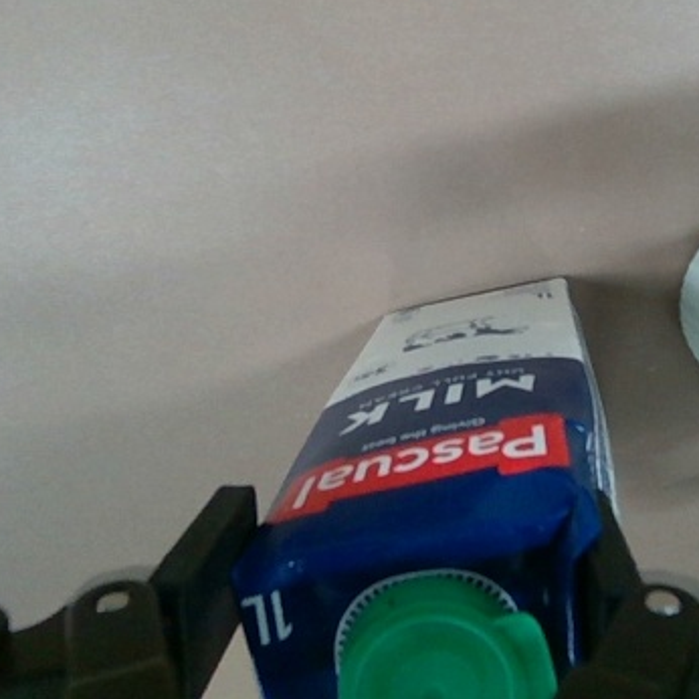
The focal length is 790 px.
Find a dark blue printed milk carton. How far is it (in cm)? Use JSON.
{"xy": [405, 576], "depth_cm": 12.3}
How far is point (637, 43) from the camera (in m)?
0.300
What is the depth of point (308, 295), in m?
0.319
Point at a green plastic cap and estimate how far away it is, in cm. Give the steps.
Location: (437, 661)
Opposite edges: (340, 654), (548, 654)
Size in pixels = 548 - 340 = 208 px
Actual size: about 3.2 cm
Depth = focal length * actual size / size in pixels = 790 * 3.2 / 208 = 12.2 cm
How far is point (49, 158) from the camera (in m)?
0.313
